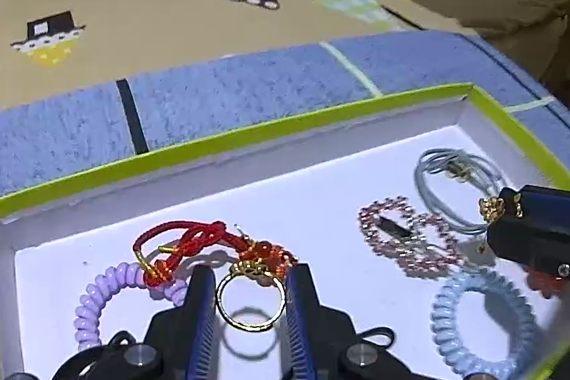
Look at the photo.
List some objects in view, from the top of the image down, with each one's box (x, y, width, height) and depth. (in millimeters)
1. red braided bracelet: [133, 221, 164, 65]; 152 mm
2. purple spiral hair tie: [74, 262, 113, 89]; 146 mm

